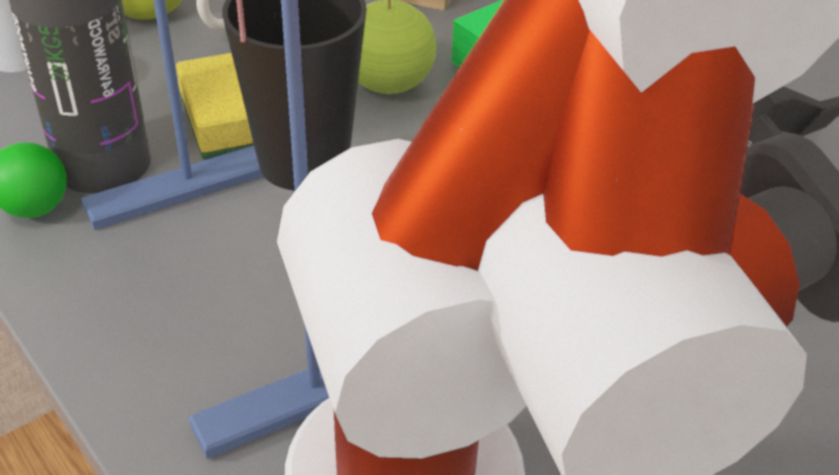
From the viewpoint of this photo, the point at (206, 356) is 0.720 meters away.
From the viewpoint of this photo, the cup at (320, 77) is 0.599 meters away.
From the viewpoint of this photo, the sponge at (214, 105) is 0.868 meters away.
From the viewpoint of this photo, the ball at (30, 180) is 0.778 meters away.
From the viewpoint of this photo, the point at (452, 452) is 0.557 meters away.
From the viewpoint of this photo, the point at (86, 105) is 0.782 meters away.
